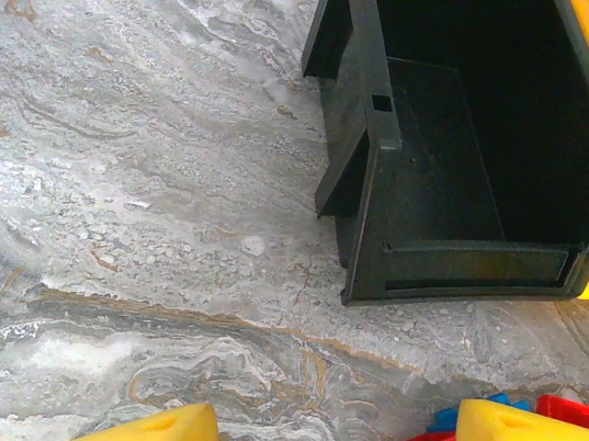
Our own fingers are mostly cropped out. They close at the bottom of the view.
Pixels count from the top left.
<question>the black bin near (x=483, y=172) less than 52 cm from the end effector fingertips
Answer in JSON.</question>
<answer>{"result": true}</answer>
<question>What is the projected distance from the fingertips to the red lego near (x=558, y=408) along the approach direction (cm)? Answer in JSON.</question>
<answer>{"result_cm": 7.6}</answer>
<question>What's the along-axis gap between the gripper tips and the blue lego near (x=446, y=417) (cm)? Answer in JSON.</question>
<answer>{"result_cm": 7.3}</answer>
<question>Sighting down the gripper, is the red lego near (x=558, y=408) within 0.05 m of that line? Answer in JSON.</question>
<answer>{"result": false}</answer>
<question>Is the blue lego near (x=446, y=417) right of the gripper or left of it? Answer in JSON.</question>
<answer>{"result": "right"}</answer>
